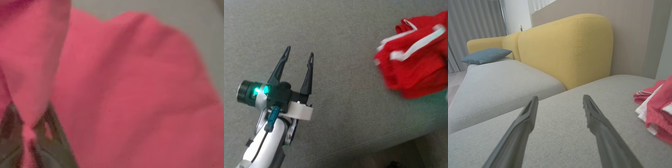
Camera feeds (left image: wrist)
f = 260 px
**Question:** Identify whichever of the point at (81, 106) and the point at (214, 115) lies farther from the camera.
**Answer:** the point at (214, 115)

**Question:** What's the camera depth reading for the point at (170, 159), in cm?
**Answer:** 20.4cm

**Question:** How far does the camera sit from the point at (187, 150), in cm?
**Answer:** 21.3cm

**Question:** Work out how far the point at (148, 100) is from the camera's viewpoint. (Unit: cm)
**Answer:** 21.8cm

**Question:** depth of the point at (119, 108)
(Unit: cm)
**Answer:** 20.2cm

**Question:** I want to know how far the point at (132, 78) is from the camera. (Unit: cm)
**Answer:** 22.1cm

